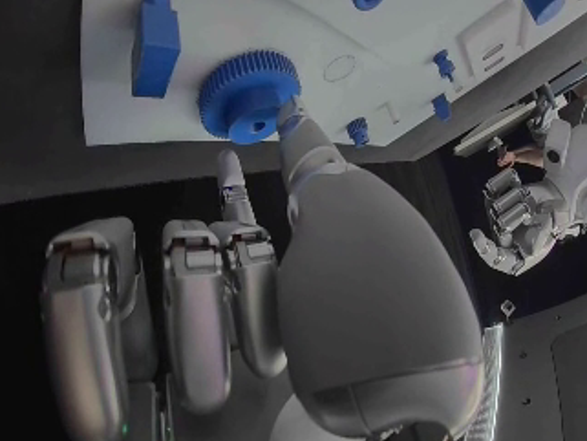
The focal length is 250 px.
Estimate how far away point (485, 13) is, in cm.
13.0
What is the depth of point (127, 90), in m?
0.099
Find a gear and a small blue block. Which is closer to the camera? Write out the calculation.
Gear: pixel (247, 96), depth ≈ 12.0 cm
Small blue block: pixel (156, 41), depth ≈ 6.1 cm
Comparison: 6.1 < 12.0
Closer to the camera: small blue block
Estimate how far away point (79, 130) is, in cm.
10.9
